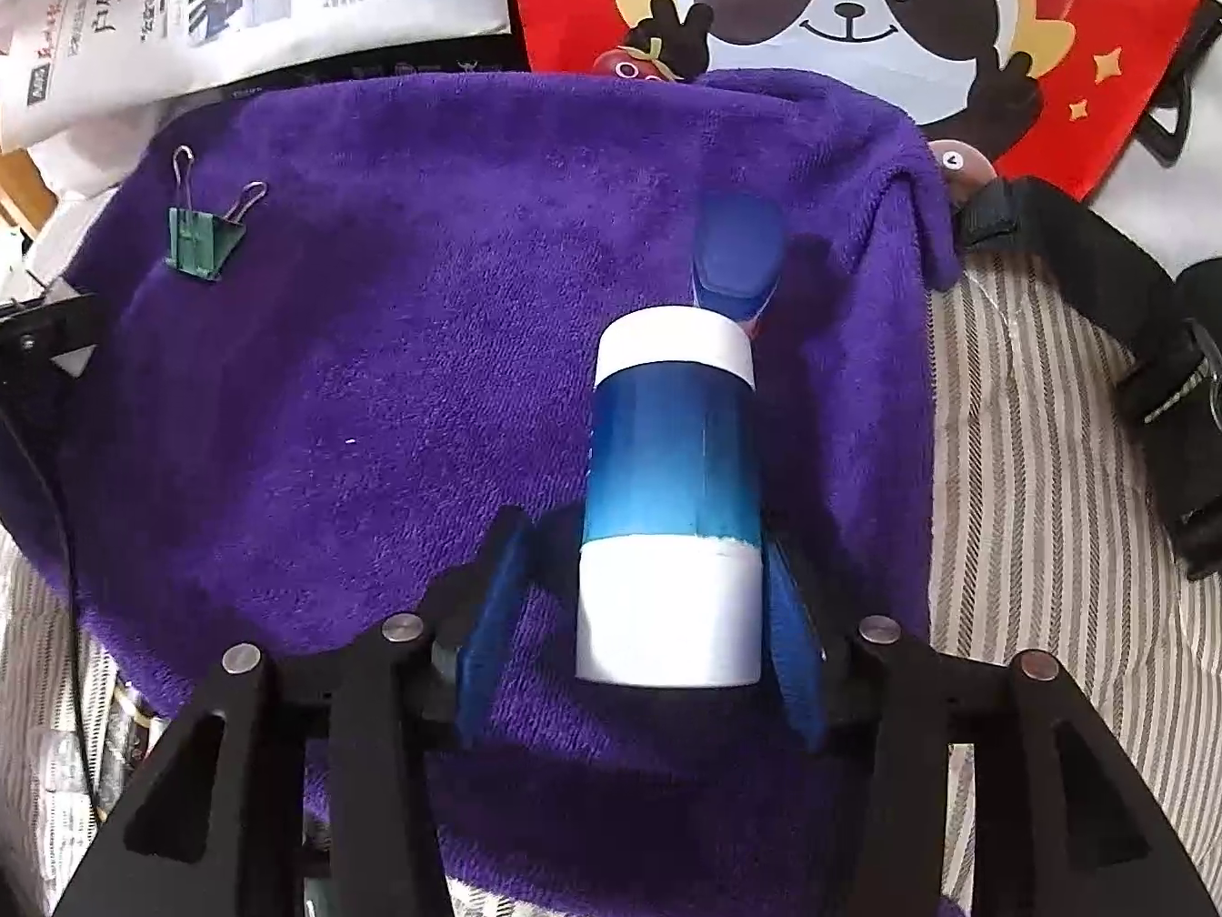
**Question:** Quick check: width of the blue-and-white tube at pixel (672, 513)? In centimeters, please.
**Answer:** Approx. 3.3 cm

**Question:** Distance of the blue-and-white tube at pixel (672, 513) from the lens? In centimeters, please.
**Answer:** Approx. 9.6 cm

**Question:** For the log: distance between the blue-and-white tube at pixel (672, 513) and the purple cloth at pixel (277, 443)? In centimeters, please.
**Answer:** Approx. 12.3 cm

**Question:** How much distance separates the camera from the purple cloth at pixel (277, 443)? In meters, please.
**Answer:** Approx. 0.141 m

